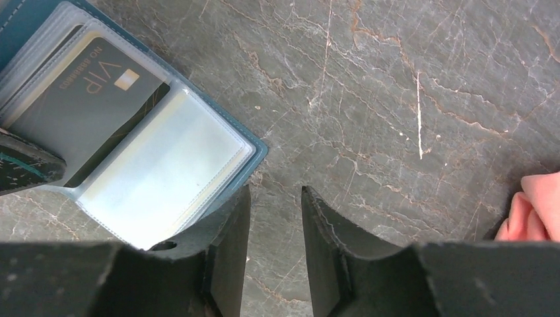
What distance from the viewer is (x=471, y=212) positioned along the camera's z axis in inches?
9.71

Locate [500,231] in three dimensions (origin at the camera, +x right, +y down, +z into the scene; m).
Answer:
(0.190, 0.062, 0.243)

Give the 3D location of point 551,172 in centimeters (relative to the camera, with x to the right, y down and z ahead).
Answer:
(25.1, 1.2, 26.1)

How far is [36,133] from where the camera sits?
0.428ft

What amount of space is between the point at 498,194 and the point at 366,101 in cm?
15.4

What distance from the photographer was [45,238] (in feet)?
0.583

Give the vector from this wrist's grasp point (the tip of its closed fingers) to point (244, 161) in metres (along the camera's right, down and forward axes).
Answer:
(-0.020, -0.015, 0.035)

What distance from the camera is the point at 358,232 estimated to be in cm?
8.5

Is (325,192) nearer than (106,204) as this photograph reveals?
No

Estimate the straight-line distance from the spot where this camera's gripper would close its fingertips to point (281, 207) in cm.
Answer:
6.2

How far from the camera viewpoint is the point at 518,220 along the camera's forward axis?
23.8cm

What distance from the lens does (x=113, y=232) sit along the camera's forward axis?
0.570 ft

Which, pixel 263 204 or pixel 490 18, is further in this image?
pixel 490 18

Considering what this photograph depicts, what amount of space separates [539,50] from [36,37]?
347mm

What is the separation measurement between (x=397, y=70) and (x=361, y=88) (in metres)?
0.033

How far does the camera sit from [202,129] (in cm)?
17.6

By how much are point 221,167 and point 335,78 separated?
103 mm

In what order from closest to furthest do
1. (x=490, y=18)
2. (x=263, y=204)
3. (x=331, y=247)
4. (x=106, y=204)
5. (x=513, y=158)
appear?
(x=331, y=247) → (x=106, y=204) → (x=263, y=204) → (x=490, y=18) → (x=513, y=158)

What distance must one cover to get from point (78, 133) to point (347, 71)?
0.172 meters

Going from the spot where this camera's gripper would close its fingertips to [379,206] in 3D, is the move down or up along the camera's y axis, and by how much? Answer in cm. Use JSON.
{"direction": "down", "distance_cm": 2.0}

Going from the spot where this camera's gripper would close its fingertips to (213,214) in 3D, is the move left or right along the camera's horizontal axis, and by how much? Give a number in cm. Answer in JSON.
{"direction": "left", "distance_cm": 2.2}

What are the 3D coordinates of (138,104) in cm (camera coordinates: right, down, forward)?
(-7.9, -3.1, 16.0)

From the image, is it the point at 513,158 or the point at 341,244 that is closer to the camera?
the point at 341,244

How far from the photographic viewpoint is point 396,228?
23.2cm

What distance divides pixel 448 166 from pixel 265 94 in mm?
163

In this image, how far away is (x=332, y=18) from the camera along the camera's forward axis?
0.201 m

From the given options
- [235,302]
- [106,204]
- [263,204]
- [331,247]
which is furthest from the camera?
[263,204]
